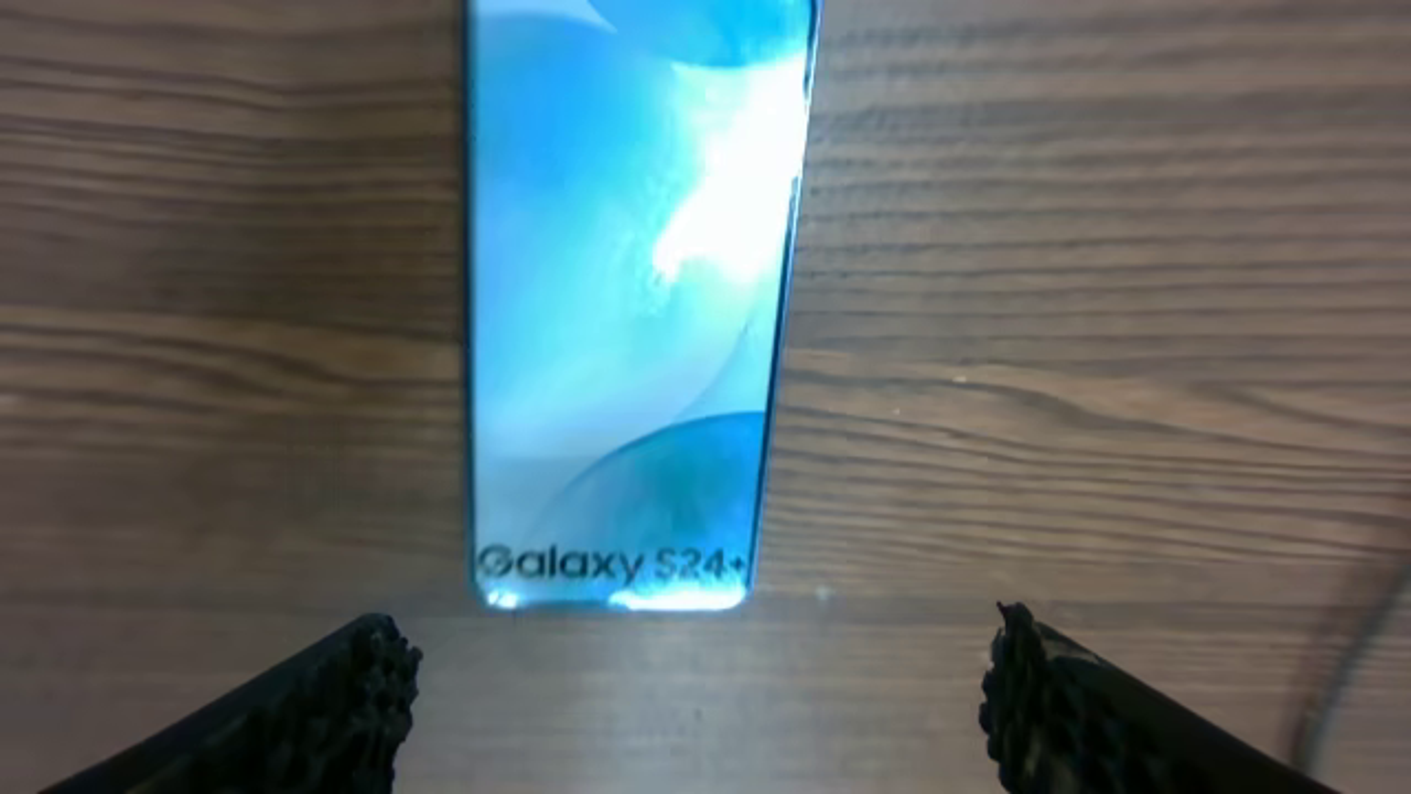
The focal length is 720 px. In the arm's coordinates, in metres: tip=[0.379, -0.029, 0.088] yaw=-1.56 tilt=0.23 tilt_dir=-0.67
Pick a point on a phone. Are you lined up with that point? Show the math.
Phone: at (640, 95)
Spot straight below the gripper: (653, 436)
Offset right in the image ≈ -0.002 m
Offset up in the image ≈ 0.079 m
Image right, in the arm's axes = (cos(yaw), sin(yaw)) = (cos(-1.56), sin(-1.56)) = (0.011, -1.000)
Image up, in the arm's axes = (-sin(yaw), cos(yaw)) = (1.000, 0.011)
Move = offset right × image right + offset up × image up = -0.002 × (0.011, -1.000) + 0.079 × (1.000, 0.011) = (0.079, 0.003) m
Target = tip + move = (0.379, -0.029) + (0.079, 0.003) = (0.458, -0.026) m
Distance to move = √(0.079² + 0.003²) = 0.079 m
Lined up (within 0.02 m)? 0.079 ≥ 0.02, so no
